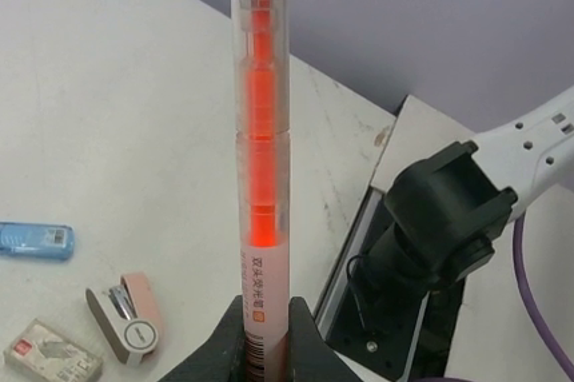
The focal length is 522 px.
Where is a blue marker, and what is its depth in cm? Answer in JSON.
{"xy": [8, 238], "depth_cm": 37.1}
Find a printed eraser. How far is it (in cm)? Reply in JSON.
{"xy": [55, 357], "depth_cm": 33.6}
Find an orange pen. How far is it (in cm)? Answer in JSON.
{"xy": [259, 190], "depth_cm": 10.0}
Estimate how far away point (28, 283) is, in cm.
37.1
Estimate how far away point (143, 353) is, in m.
0.351
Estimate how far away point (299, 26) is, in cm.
65.6
